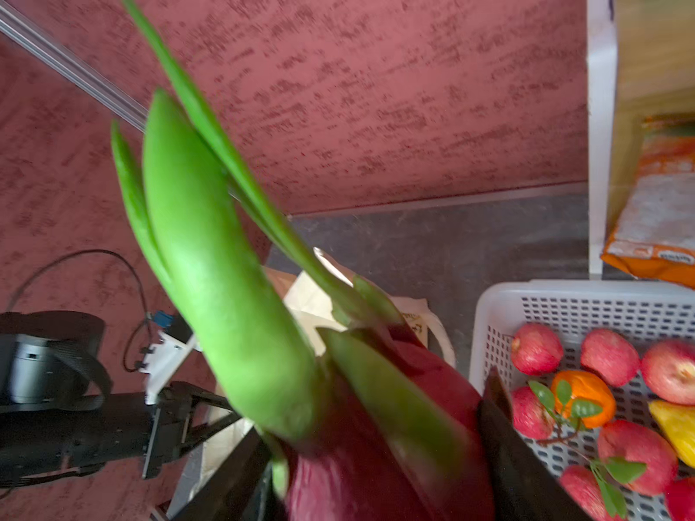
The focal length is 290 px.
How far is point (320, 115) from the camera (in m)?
0.515
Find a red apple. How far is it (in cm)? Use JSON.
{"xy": [680, 371], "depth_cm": 29.4}
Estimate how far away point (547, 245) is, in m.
0.469
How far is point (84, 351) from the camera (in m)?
0.253
